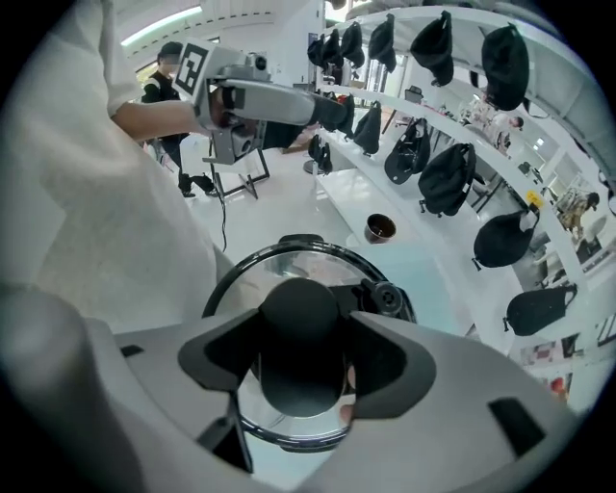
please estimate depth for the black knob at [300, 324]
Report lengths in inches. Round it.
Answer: about 4 in
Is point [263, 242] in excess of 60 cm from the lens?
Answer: yep
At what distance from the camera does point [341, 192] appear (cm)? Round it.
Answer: about 135 cm
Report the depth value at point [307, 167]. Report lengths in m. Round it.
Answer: about 1.96 m
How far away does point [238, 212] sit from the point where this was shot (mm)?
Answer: about 1479 mm
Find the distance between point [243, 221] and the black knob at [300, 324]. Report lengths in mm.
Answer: about 1480 mm
